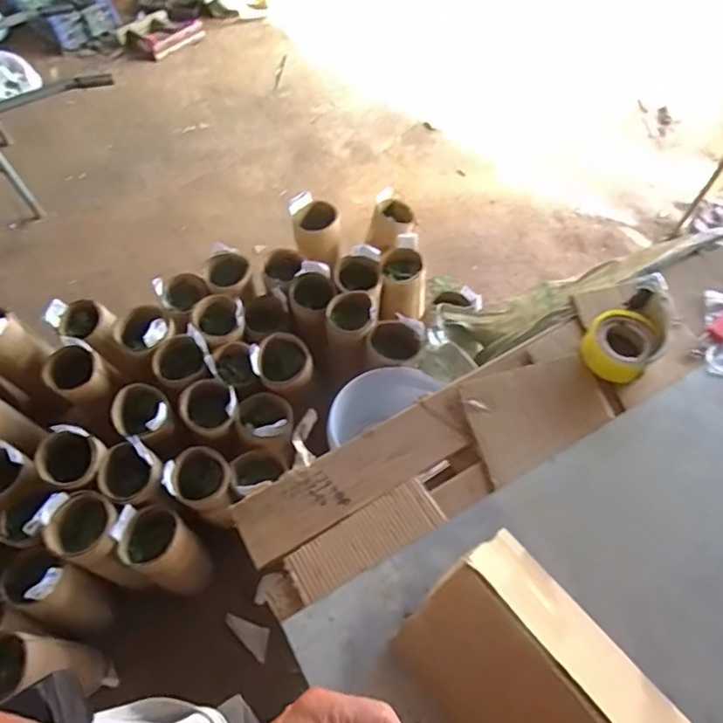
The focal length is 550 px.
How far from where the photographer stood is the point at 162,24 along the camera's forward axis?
2400 millimetres

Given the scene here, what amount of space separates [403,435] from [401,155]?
1.605 m

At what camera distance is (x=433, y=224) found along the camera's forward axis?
6.377 ft

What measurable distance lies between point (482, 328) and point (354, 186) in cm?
106.7

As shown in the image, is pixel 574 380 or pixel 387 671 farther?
pixel 574 380

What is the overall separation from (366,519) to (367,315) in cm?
68.0

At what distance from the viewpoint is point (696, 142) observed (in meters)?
2.154

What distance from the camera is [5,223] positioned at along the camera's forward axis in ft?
6.770

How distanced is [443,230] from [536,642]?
1628mm

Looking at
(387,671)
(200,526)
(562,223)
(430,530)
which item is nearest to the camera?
(387,671)

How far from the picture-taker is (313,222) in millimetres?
1478

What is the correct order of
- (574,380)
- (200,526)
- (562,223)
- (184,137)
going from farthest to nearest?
(184,137) > (562,223) > (200,526) > (574,380)

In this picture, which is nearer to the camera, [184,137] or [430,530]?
[430,530]

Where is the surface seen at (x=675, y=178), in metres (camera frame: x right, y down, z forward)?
(1.183, -0.689, 2.064)

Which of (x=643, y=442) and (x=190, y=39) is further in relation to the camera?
(x=190, y=39)

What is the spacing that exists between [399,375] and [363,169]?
3.559ft

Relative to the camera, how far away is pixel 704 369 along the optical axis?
2.638ft

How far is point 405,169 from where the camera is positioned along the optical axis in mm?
2075

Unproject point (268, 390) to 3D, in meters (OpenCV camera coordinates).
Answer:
(-0.218, 0.069, 1.284)

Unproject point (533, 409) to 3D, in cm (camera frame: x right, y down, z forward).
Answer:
(24.8, 6.8, 78.8)

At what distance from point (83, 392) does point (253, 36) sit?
6.296 ft

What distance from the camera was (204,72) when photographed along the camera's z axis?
7.844 feet

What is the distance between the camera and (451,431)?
78.2 centimetres
